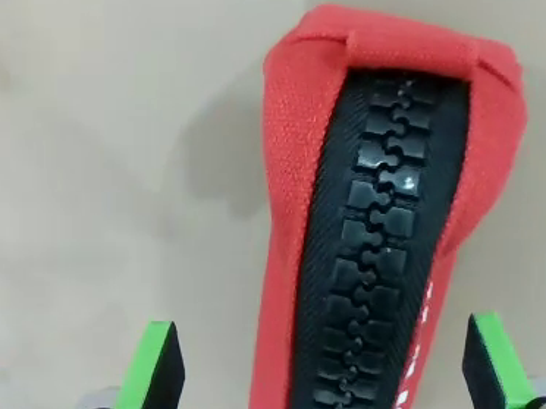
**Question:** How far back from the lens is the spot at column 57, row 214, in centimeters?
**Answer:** Approximately 22.7 cm.

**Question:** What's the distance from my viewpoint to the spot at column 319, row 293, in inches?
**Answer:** I'd say 4.2 in.

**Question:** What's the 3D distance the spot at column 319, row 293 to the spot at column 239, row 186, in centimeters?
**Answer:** Best guess: 10.8 cm.

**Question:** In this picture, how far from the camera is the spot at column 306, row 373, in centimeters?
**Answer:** Depth: 11.5 cm.

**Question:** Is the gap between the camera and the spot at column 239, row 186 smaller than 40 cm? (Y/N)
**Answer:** Y

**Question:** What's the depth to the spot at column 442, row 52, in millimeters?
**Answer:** Roughly 109 mm from the viewpoint.

